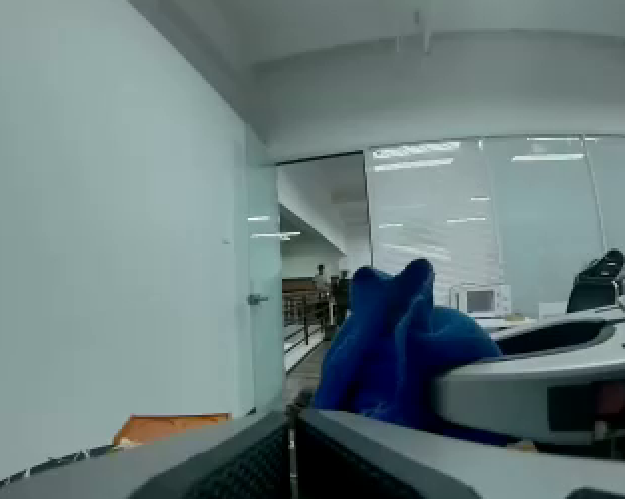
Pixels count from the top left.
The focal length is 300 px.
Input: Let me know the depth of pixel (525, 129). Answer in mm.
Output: about 2344 millimetres
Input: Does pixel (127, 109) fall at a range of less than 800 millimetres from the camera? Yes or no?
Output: no
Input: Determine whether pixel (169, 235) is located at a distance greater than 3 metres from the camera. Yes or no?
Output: no
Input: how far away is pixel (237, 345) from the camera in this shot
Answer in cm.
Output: about 205.4 centimetres
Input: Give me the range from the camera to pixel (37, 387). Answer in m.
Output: about 0.671 metres
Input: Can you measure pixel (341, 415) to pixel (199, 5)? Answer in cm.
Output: about 284.2 centimetres
